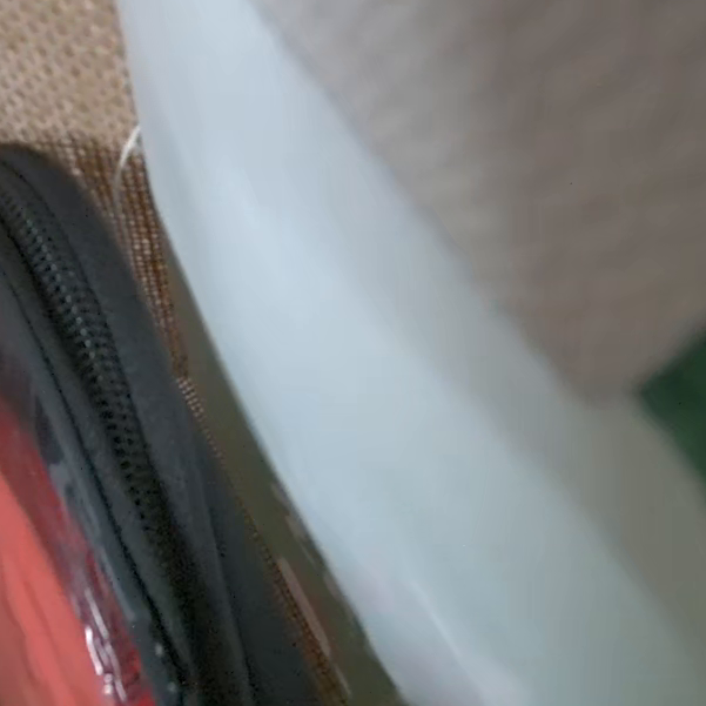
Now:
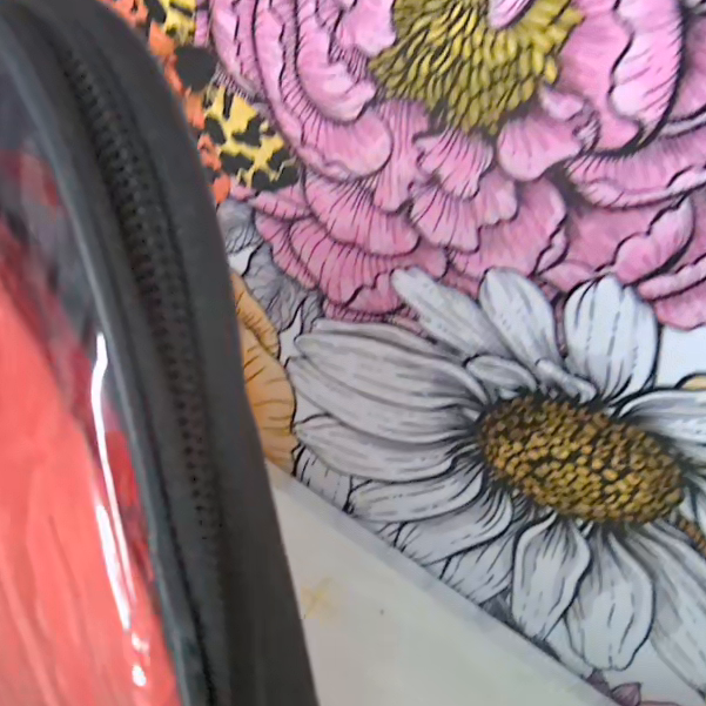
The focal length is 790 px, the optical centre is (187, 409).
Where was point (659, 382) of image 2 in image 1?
out of view
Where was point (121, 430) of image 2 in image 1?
moved
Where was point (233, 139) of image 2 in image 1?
out of view
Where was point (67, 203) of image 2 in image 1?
moved
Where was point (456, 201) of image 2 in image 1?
out of view
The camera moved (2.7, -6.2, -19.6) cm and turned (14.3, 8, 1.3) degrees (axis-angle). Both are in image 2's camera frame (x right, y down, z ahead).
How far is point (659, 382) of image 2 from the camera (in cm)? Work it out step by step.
In image 1: out of view, so can't triangulate
Depth ≈ 37.1 cm
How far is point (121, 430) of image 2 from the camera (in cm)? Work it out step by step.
In image 1: it moved, so can't triangulate
Depth ≈ 8.4 cm
